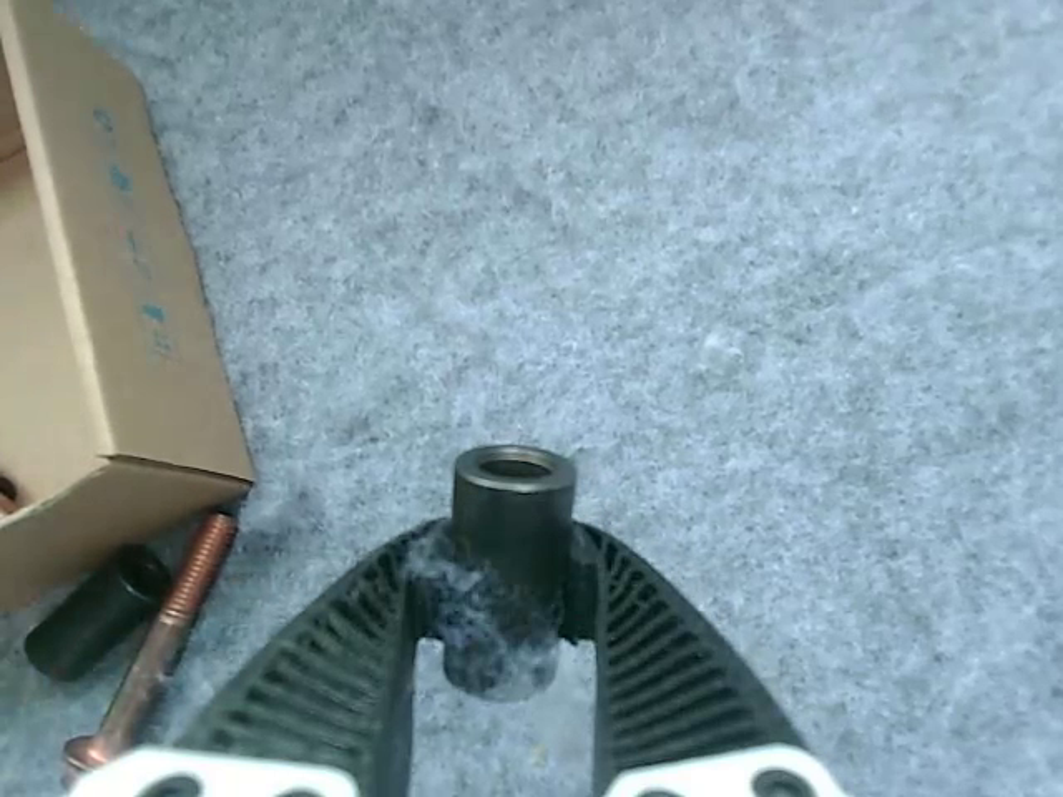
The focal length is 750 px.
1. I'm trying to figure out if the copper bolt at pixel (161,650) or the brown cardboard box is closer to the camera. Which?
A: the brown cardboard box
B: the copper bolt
A: the brown cardboard box
